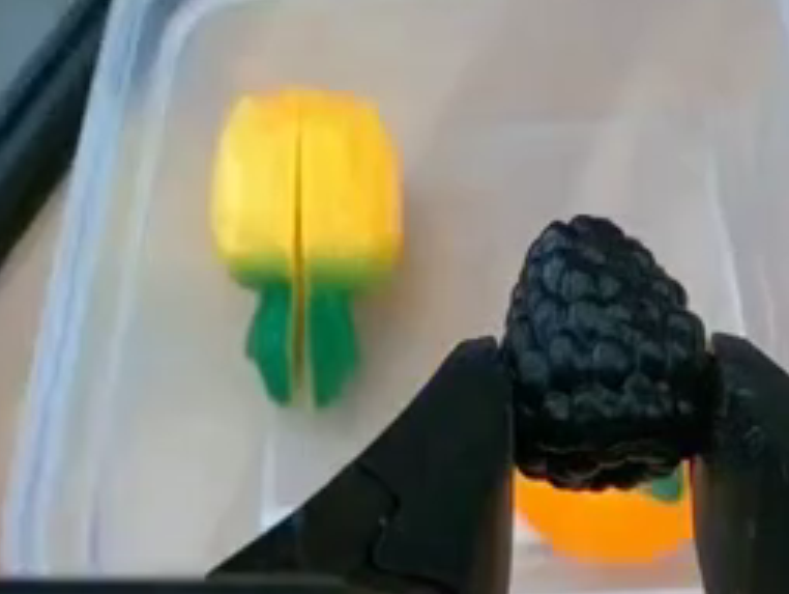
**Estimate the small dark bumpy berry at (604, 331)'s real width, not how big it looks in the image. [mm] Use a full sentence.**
The physical width of the small dark bumpy berry at (604, 331) comes out to 20 mm.

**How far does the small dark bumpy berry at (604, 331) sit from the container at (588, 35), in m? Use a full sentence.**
The real-world distance between the container at (588, 35) and the small dark bumpy berry at (604, 331) is approximately 0.218 m.

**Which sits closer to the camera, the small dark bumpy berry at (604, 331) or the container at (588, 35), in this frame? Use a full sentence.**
The small dark bumpy berry at (604, 331) and the container at (588, 35) differ in depth, and the closer of them is the small dark bumpy berry.

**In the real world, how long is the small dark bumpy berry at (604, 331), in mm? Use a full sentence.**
Judging from the image, the small dark bumpy berry at (604, 331) is about 28 mm long.

